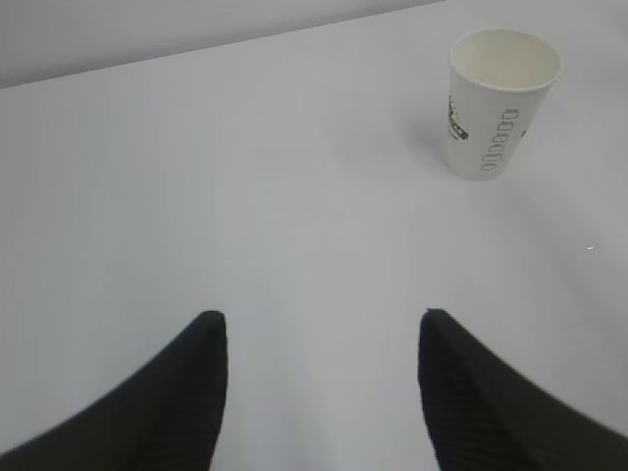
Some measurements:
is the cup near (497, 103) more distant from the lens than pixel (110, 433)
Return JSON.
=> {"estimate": true}
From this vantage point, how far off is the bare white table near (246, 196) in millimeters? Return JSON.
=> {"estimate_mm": 470}
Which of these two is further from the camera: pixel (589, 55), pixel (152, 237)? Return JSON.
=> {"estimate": "pixel (589, 55)"}
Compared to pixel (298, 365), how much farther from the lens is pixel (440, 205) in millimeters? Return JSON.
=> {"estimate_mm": 88}
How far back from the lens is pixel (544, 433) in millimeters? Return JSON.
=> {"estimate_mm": 70}
